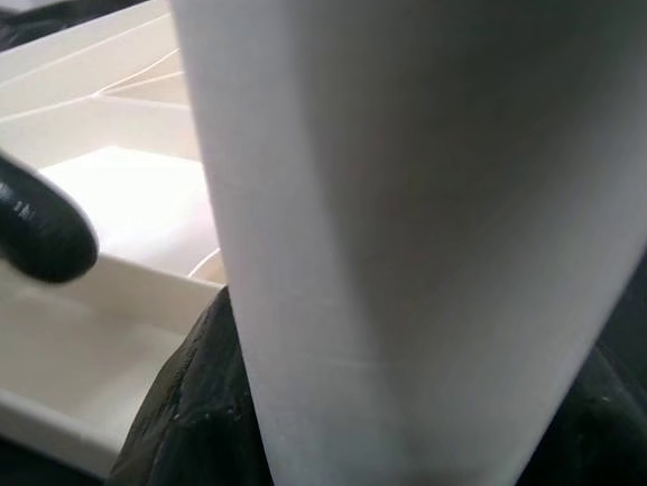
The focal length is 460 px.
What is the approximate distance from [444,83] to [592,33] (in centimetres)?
1.4

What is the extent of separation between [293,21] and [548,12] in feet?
0.075

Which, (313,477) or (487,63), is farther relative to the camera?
(313,477)

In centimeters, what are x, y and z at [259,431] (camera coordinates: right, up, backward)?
(-0.9, -2.5, -6.2)

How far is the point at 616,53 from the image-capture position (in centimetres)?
4.1

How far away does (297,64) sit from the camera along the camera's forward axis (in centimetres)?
4.3

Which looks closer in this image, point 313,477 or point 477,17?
point 477,17

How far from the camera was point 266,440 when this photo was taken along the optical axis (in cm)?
6.2

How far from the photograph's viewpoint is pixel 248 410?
6.0cm

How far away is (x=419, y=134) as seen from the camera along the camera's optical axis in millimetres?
44

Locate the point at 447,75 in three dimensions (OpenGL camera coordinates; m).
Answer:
(0.011, 0.015, -0.041)

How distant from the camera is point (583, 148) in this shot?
0.045 metres

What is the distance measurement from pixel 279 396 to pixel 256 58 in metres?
0.039

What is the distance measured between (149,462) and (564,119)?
0.060 metres

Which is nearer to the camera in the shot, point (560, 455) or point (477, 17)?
point (477, 17)

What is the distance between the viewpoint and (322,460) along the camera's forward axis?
58 mm

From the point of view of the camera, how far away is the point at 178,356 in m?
0.068

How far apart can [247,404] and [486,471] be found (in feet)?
0.103

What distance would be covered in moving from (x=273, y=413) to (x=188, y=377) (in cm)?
1.3

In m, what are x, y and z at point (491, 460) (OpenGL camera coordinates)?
(0.021, -0.027, -0.057)

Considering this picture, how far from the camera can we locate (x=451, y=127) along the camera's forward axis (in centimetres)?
4.3
